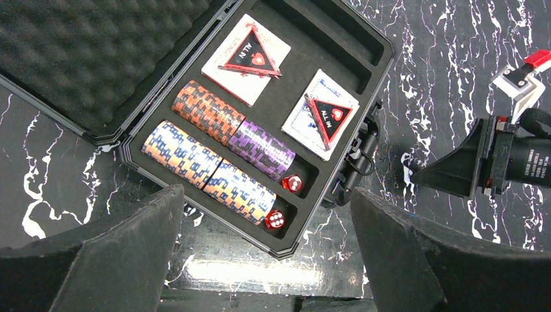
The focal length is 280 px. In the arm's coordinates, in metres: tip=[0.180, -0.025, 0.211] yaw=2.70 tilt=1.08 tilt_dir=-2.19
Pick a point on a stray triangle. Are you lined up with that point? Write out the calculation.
Stray triangle: at (249, 60)
Going straight down, the gripper lands at: (222, 199)
Error right in the picture ≈ 0.024 m
Error up in the picture ≈ 0.152 m
Picture right, in the arm's axes = (cos(yaw), sin(yaw)) = (cos(2.70), sin(2.70)) = (-0.904, 0.427)
Picture up, in the arm's axes = (-sin(yaw), cos(yaw)) = (-0.427, -0.904)
Move = error right × picture right + error up × picture up = 0.024 × (-0.904, 0.427) + 0.152 × (-0.427, -0.904) = (-0.087, -0.127) m
Goal = tip + move = (0.180, -0.025) + (-0.087, -0.127) = (0.093, -0.152) m
Distance to move = √((-0.087)² + (-0.127)²) = 0.154 m
Lined up (within 0.02 m)? 0.154 ≥ 0.02, so no
